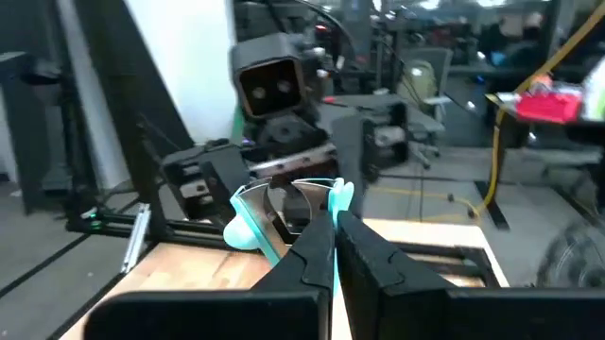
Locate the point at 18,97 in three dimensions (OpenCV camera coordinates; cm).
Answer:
(-236.5, -58.8, 245.4)

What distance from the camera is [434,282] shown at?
0.191 feet

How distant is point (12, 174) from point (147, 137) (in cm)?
375.6

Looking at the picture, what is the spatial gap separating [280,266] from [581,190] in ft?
11.782

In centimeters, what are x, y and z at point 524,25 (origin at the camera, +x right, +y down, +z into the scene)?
(227.8, -153.3, 318.1)

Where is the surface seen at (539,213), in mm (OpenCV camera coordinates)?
(1849, 353, 2415)

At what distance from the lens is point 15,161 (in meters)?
2.665

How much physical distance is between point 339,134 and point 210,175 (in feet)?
0.300

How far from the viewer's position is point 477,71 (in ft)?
10.844

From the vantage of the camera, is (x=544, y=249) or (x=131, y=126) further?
(x=544, y=249)

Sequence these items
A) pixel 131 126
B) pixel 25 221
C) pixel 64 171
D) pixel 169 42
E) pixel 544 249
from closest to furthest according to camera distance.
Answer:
pixel 131 126 < pixel 64 171 < pixel 544 249 < pixel 25 221 < pixel 169 42

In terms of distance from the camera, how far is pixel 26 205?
2.830 metres

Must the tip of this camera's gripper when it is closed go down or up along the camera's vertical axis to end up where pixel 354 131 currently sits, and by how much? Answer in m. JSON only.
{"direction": "up", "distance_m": 0.044}

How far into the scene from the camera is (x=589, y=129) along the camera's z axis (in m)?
2.183

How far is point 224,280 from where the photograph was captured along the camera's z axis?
0.624 meters

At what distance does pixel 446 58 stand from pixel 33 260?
13.059 ft

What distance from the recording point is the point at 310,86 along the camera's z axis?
0.726 feet

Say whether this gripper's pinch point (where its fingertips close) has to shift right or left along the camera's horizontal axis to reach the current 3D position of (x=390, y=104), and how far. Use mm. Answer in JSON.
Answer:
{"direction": "right", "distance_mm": 49}

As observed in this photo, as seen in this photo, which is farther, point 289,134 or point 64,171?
point 64,171

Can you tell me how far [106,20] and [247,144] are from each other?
514mm

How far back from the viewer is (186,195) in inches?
8.92

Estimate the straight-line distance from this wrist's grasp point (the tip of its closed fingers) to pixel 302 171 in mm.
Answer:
119

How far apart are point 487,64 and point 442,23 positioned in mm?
680

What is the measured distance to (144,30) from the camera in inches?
121.04

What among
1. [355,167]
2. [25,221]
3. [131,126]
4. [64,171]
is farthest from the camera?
[25,221]

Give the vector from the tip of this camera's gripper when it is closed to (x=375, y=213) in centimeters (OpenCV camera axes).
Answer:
(54.3, 34.3, 239.6)

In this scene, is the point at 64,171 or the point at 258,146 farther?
the point at 64,171
